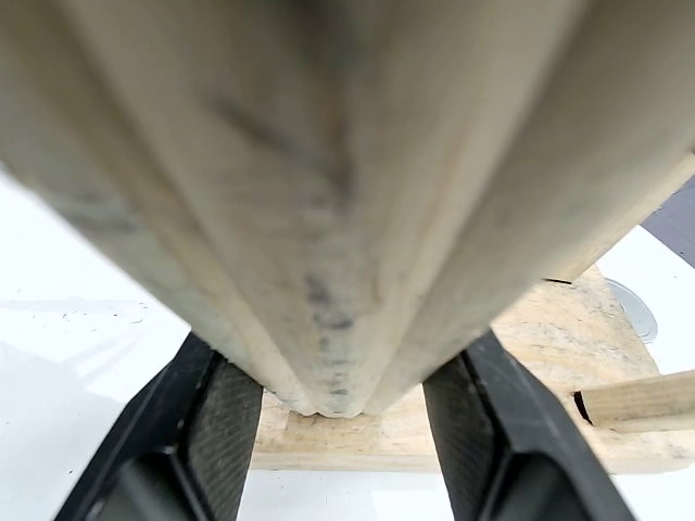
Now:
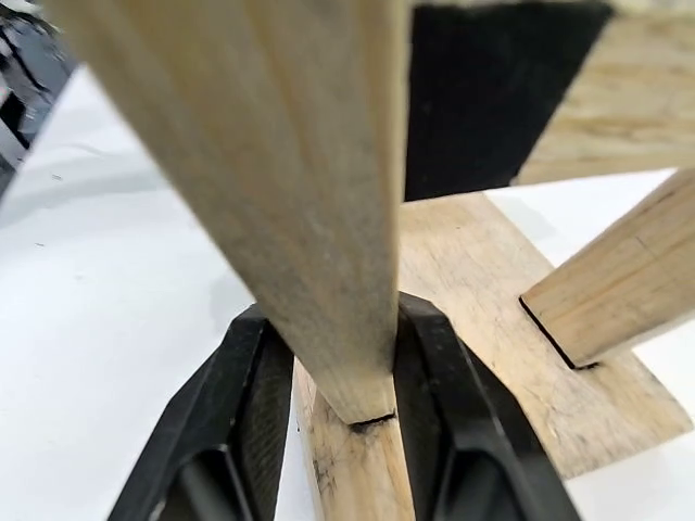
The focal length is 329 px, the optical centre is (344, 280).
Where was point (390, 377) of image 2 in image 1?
on the gripper
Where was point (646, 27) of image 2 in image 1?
out of view
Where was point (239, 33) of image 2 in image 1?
out of view
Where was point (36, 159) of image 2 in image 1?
out of view
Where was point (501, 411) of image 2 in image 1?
on the gripper
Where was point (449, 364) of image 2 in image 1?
on the gripper
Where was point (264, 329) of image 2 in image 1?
on the gripper
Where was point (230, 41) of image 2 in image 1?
out of view
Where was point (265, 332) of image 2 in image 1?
on the gripper
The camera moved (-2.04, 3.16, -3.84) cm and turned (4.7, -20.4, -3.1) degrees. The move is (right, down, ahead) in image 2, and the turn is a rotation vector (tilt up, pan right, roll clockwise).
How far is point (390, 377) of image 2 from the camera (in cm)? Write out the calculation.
Match in image 1: it moves with the camera, so can't triangulate
Depth ≈ 9.3 cm
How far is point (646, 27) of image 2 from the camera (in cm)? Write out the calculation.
Match in image 1: out of view, so can't triangulate
Depth ≈ 3.6 cm
